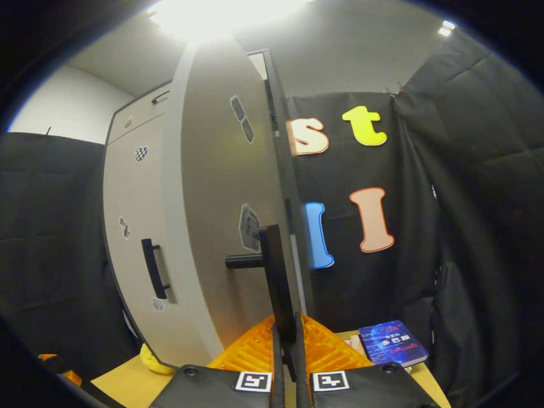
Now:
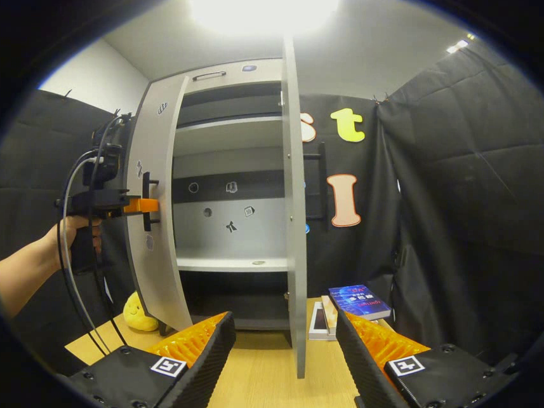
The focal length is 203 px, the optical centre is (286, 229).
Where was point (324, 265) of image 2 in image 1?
[353, 298]
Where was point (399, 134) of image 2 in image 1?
[427, 130]
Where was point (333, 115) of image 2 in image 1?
[345, 117]
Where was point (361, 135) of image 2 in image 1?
[382, 136]
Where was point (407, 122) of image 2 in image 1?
[433, 115]
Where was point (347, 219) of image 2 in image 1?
[378, 242]
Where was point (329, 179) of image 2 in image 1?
[352, 196]
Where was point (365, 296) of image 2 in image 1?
[401, 337]
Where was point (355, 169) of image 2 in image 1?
[382, 179]
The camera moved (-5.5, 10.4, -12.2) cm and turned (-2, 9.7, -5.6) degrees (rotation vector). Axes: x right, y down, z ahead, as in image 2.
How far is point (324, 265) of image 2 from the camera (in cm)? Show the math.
In image 1: (353, 298)
Lens distortion: too large to triangulate
Depth by eye ≈ 88.2 cm
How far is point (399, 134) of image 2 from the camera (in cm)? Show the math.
In image 1: (427, 130)
Lens distortion: too large to triangulate
Depth by eye ≈ 71.6 cm
